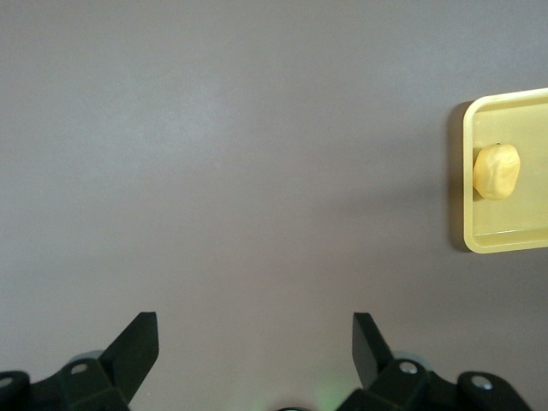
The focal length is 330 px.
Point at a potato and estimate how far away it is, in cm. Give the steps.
Position in the image: (496, 170)
Edges: (496, 144), (496, 199)
Size in the image = 199 - 144 = 55 px
True size: about 8.8 cm
Depth = focal length * true size / size in the image = 330 * 8.8 / 55 = 52.8 cm
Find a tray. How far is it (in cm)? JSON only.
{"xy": [514, 241], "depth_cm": 56.4}
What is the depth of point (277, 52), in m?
0.54
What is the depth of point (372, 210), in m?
0.58
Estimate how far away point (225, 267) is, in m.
0.62
